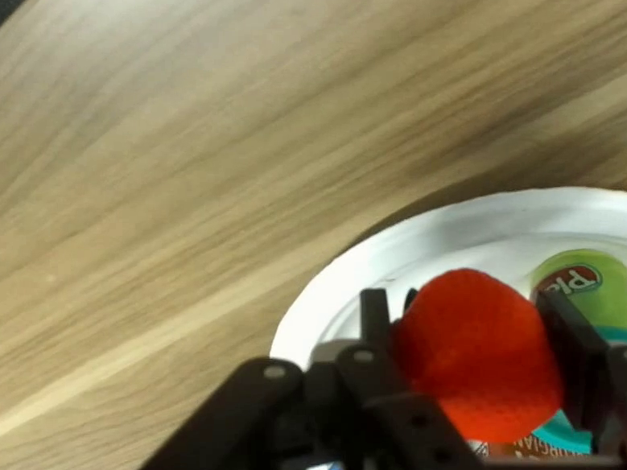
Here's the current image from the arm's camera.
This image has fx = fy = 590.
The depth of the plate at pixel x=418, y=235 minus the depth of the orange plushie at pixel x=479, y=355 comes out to 2.1 inches.
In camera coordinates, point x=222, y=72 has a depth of 7.7 inches.
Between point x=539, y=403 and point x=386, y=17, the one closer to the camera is point x=539, y=403.
